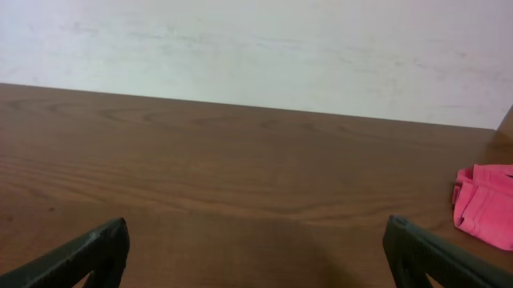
* **the coral-red garment seen at 483,188 side relative to gripper (left/right):** right
* **camera range to the coral-red garment seen at 483,188 (cm):** 36
